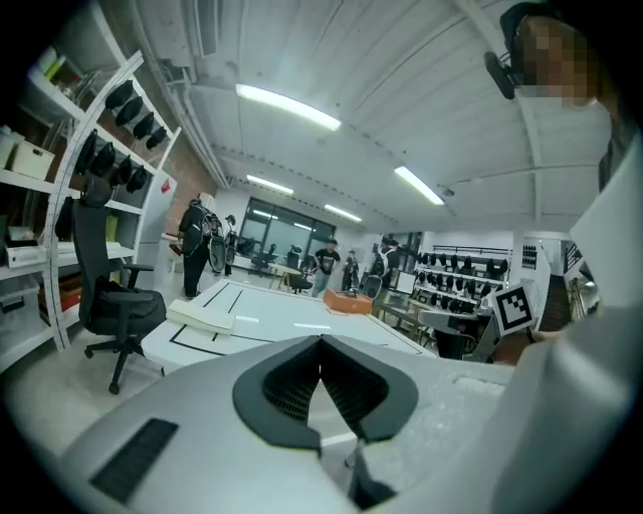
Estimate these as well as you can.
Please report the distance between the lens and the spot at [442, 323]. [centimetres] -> Around 19.1 cm
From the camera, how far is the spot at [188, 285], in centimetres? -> Around 170.2 cm
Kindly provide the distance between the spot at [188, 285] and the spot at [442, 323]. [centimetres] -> Around 254.9 cm
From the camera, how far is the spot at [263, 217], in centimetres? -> Around 448.7 cm
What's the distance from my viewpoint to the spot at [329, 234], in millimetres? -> Around 4940 mm
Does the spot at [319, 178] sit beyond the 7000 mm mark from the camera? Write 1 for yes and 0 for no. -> 0
